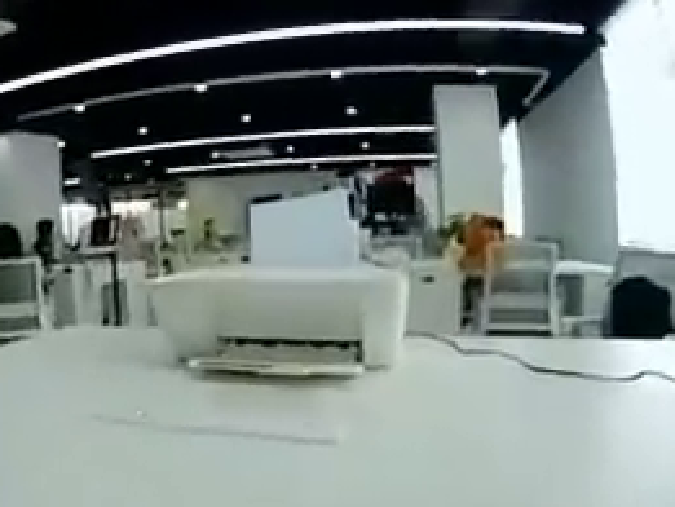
- Depth estimate for the spot at pixel column 466, row 270, please. [meters]
- 3.28 m
- depth from camera for the white printer at column 285, row 306
[meters]
- 0.87 m
- Of the spot at pixel column 614, row 184 and the spot at pixel column 391, row 208, which one is farther from the camera?
- the spot at pixel column 391, row 208
- depth from camera for the spot at pixel column 487, row 50
[meters]
- 5.11 m
- Camera-wise, the spot at pixel column 231, row 89 or the spot at pixel column 249, row 453, which is closer?
- the spot at pixel column 249, row 453
- Guess how far the spot at pixel column 169, row 316 is from the lens. [meters]
- 0.87 m
- Judging from the image, how far is the spot at pixel column 466, row 270 from the spot at pixel column 231, row 89 (meters)?
- 3.31 m
